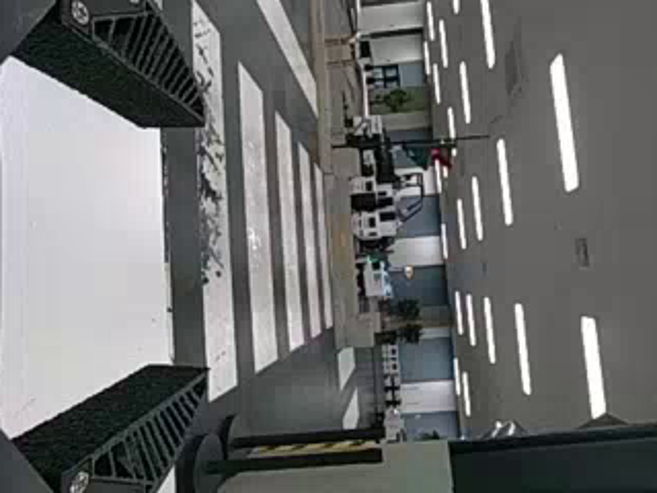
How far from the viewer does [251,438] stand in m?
2.607

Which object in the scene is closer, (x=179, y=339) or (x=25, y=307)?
(x=25, y=307)

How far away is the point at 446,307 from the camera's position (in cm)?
1372.1

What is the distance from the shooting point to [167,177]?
86.21 inches

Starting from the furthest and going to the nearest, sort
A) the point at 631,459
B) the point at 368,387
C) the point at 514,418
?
the point at 368,387 → the point at 514,418 → the point at 631,459

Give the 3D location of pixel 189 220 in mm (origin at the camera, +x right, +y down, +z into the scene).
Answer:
(-705, -133, 2371)

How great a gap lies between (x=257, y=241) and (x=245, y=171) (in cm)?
52.4

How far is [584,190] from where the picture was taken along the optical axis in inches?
144.65

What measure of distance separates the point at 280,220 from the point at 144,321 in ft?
11.603

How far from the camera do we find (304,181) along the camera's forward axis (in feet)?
17.460

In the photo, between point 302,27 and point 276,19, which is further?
point 302,27

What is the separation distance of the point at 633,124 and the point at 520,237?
10.099ft

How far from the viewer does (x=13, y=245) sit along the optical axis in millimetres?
389

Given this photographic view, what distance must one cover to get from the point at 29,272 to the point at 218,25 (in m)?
3.019

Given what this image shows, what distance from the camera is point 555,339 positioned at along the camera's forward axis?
4.691 m

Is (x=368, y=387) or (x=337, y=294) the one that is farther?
(x=368, y=387)

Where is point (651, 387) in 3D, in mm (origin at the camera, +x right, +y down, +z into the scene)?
(2194, 959, 2810)

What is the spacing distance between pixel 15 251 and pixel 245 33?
358.0cm

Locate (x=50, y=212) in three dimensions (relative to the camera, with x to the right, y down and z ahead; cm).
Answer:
(-25.2, -3.1, 43.0)

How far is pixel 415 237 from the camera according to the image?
14107mm

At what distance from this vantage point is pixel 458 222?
1105.9 centimetres

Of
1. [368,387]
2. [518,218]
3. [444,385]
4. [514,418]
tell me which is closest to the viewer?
[518,218]

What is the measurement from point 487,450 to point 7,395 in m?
1.424
